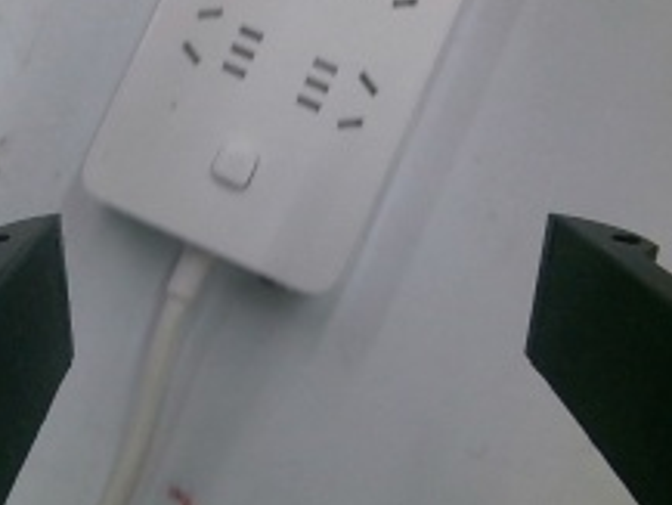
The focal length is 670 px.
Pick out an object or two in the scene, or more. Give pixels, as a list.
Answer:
- white cord (147, 422)

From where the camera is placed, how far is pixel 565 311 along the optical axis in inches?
4.50

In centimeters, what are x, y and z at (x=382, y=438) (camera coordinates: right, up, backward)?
(1.5, -6.3, -23.1)

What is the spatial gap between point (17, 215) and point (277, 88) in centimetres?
10.1

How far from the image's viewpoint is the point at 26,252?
89mm

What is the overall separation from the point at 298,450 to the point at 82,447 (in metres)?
0.074

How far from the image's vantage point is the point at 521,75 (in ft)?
0.803

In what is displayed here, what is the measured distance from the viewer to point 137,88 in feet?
0.652

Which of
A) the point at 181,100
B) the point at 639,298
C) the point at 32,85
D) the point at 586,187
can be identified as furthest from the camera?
the point at 586,187

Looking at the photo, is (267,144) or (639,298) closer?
(639,298)

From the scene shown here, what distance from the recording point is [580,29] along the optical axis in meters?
0.249

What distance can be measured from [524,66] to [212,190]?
0.121m

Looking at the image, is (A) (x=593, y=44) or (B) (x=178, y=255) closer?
(B) (x=178, y=255)

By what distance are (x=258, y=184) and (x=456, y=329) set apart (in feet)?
0.284

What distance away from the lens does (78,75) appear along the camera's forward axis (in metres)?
0.225

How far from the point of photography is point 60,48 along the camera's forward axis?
0.224m

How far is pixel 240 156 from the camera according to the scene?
201 millimetres

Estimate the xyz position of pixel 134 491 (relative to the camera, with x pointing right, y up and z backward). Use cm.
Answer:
(-6.8, -8.1, -21.9)
